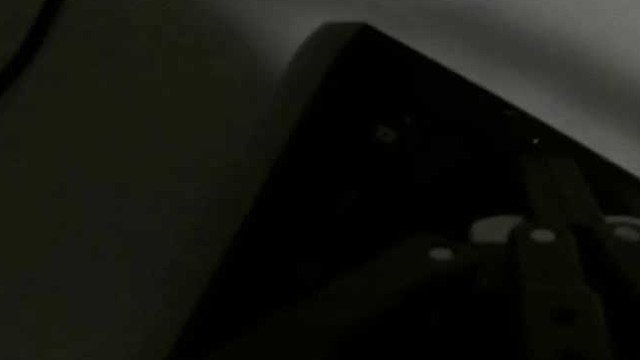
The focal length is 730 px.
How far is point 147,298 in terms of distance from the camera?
0.736ft

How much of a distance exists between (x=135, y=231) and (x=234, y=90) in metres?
0.052

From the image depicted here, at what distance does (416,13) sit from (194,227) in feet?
0.292

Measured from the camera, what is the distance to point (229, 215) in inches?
8.41

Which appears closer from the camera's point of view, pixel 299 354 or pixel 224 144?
pixel 299 354

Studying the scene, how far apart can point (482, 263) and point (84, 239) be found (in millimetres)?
140

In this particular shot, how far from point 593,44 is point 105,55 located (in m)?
0.137

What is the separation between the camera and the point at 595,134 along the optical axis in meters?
0.188

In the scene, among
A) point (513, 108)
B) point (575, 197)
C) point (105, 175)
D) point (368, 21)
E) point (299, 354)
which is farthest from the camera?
point (105, 175)

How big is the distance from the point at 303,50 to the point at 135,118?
0.176 ft

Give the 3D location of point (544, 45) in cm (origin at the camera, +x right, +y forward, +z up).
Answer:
(6.0, 18.7, 3.6)

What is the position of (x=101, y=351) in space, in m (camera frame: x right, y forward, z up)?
(-0.064, 0.230, -0.051)

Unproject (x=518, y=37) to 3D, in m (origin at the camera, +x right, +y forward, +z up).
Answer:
(0.053, 0.189, 0.038)

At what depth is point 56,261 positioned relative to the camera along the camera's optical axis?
0.229 meters

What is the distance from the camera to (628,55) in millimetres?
183

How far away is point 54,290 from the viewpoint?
0.231 m

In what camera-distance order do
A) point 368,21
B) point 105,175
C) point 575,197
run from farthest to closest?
point 105,175
point 368,21
point 575,197

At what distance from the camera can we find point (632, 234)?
12.2 centimetres

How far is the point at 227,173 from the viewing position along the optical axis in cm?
21.3

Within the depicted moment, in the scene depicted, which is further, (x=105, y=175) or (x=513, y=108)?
(x=105, y=175)

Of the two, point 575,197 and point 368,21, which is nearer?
point 575,197

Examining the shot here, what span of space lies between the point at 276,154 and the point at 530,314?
4.79 inches

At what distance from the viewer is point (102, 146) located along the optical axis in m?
0.220
